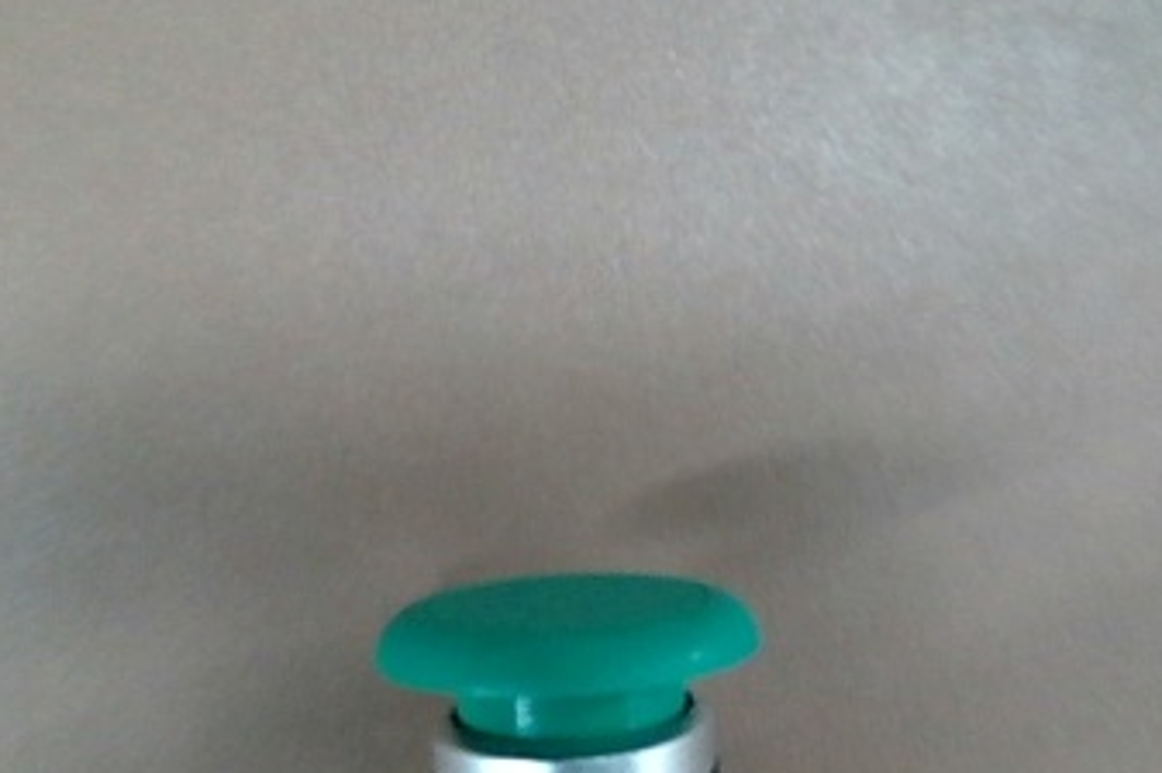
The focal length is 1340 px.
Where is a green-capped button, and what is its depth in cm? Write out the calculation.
Pixel: (574, 664)
Endpoints: (377, 664), (736, 664)
Size in the image = 736 - 377 = 359 px
Physical size: about 3.7 cm
Depth = focal length * physical size / size in the image = 1340 * 3.7 / 359 = 13.8 cm
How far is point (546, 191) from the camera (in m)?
0.169
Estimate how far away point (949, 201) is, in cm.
17.1
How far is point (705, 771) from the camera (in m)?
0.141
